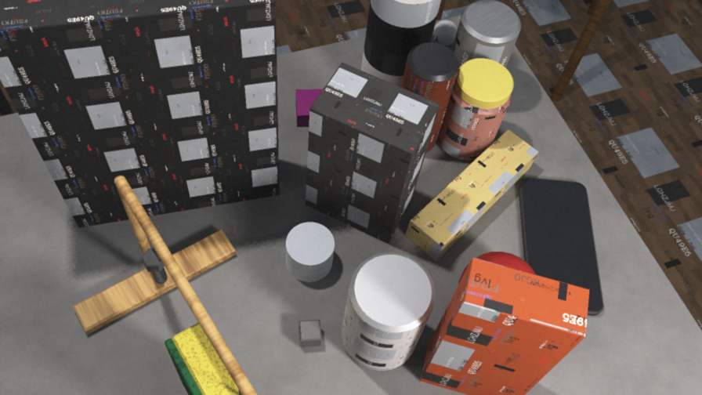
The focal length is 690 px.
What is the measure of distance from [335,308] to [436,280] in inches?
4.34

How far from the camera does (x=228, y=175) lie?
69.7 centimetres

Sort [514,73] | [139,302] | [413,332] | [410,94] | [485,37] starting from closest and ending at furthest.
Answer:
1. [413,332]
2. [410,94]
3. [139,302]
4. [485,37]
5. [514,73]

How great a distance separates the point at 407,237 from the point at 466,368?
179mm

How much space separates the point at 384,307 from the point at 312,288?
14.1 cm

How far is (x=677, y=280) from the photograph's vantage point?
162.1cm

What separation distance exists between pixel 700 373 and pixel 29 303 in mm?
663

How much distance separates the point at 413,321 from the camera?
570 mm

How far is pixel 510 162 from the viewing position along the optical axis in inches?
29.85

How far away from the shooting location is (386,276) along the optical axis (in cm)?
59.0

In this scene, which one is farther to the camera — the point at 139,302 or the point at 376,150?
the point at 139,302

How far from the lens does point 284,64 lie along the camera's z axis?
852mm

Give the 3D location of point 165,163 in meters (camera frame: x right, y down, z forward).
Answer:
(-0.176, -0.032, 0.655)

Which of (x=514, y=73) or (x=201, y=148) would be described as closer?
(x=201, y=148)

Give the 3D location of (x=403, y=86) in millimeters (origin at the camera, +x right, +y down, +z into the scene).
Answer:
(55, -116, 720)

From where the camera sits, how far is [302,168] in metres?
0.773

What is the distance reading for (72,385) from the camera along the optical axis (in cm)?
62.9

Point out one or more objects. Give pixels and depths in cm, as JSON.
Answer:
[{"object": "box", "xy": [366, 150], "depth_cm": 61.8}, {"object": "jar", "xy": [475, 108], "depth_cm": 71.9}, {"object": "cylinder", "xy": [309, 251], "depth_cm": 67.6}]
